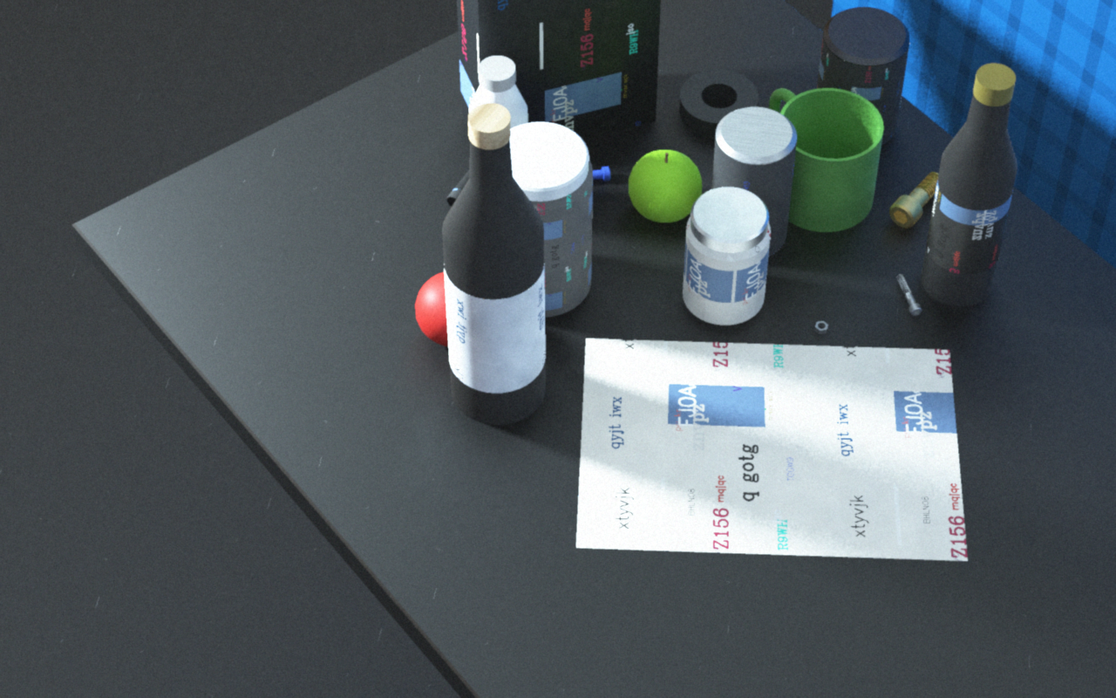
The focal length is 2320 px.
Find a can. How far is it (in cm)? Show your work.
Location: (758, 161)
Edges: (713, 176), (791, 184)
Span in the image = √((791 - 713)² + (184 - 176)²) = 78 px
Physical span ≈ 6.4 cm
Distance from the camera = focal length × physical span / span in the image = 2320 × 6.4 / 78 = 190.4 cm
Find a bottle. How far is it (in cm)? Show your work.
Location: (973, 196)
Edges: (938, 177), (1012, 192)
Span in the image = √((1012 - 938)² + (192 - 177)²) = 76 px
Physical span ≈ 5.9 cm
Distance from the camera = focal length × physical span / span in the image = 2320 × 5.9 / 76 = 180.1 cm
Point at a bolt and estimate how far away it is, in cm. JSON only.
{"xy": [914, 202], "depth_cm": 196.9}
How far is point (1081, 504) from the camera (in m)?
1.79
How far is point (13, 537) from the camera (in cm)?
283.5
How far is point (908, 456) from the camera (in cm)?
182.3
